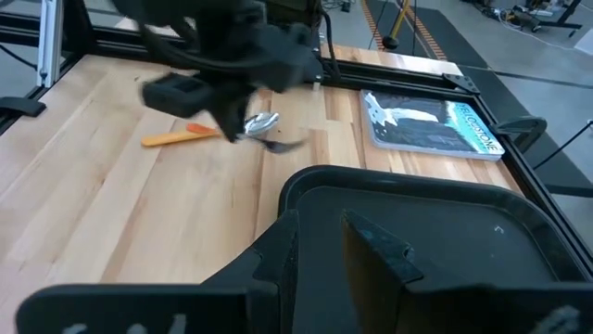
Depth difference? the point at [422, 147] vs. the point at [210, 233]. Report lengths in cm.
14.0 cm

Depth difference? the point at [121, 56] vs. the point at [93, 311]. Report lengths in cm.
48.0 cm

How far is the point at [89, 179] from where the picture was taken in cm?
34.9 cm

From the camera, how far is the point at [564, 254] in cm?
34.8 cm

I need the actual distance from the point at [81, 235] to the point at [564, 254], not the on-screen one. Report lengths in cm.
54.0 cm

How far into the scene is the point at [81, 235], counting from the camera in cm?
30.5 cm

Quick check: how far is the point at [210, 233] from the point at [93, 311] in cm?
30.6 cm

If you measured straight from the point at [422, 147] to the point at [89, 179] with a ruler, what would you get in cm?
46.0 cm

